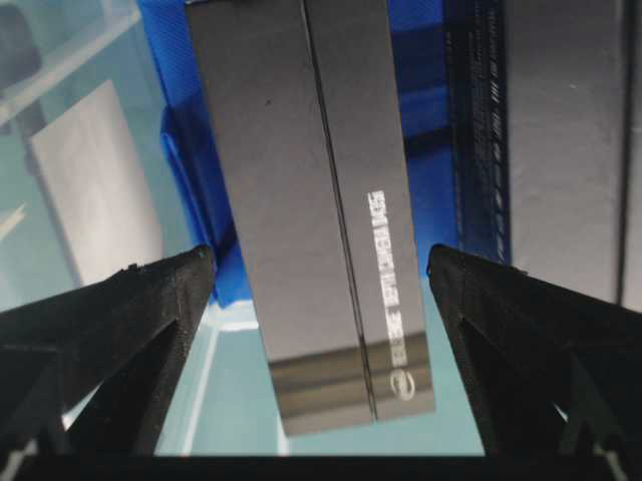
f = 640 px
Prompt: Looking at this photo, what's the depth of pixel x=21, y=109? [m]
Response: 0.14

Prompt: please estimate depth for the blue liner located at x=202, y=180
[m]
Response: 0.26

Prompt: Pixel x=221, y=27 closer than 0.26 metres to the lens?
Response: Yes.

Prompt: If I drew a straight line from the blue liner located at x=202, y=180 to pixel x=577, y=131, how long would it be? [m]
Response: 0.14

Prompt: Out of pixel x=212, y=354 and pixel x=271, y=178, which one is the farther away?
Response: pixel x=212, y=354

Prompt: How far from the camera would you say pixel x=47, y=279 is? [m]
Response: 0.15

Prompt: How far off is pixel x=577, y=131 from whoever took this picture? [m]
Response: 0.18

